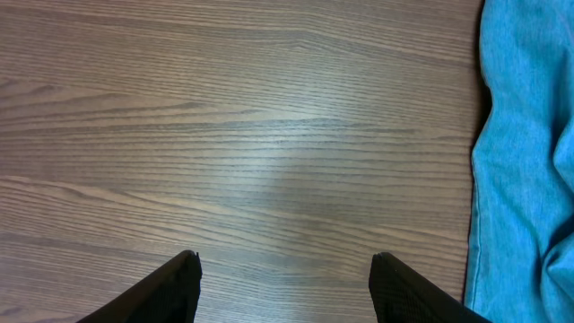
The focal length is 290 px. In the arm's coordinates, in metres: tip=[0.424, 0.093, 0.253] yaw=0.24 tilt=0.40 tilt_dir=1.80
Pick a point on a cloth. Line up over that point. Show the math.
Cloth: at (521, 252)
Spot straight below the gripper: (284, 183)
Gap right in the picture ~ 0.277 m
Gap up in the picture ~ -0.078 m
Picture right, in the arm's axes = (cos(yaw), sin(yaw)) = (cos(0.24), sin(0.24)) = (0.971, 0.238)
Picture up, in the arm's axes = (-sin(yaw), cos(yaw)) = (-0.238, 0.971)
Move = gap right * picture right + gap up * picture up = 0.277 * (0.971, 0.238) + (-0.078) * (-0.238, 0.971) = (0.288, -0.010) m
New position = tip + move = (0.424, 0.093) + (0.288, -0.010) = (0.712, 0.083) m
Length of the move = sqrt(0.288**2 + (-0.010)**2) = 0.288 m
Lined up before the move (within 0.02 m)? 0.288 >= 0.02, so no
